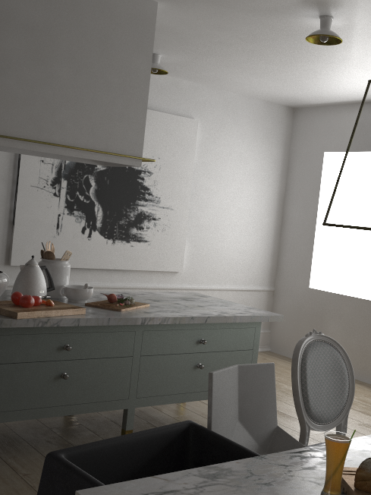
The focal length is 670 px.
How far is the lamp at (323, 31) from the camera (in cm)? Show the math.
Edges: (305, 39), (342, 39)
Real size ≈ 19.5 cm
Size in the image = 342 − 305 = 37 px
Distance = focal length × real size ÷ size in the image = 670 × 19.5 ÷ 37 = 353.1 cm
